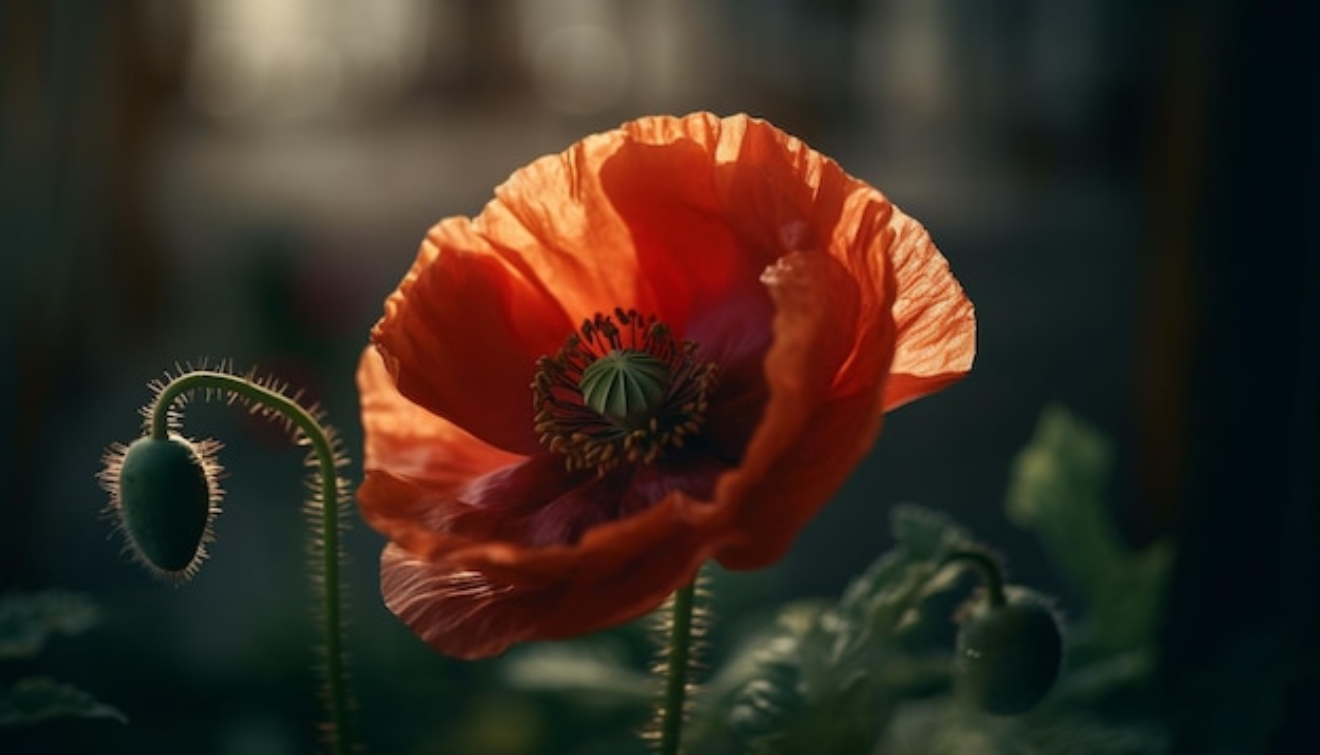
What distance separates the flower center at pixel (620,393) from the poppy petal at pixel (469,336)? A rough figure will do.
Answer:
around 2cm
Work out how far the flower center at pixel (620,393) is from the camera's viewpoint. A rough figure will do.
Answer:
around 33cm
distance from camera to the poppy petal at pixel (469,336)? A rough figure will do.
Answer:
around 33cm
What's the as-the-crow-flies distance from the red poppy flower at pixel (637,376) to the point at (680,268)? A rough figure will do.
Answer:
around 2cm
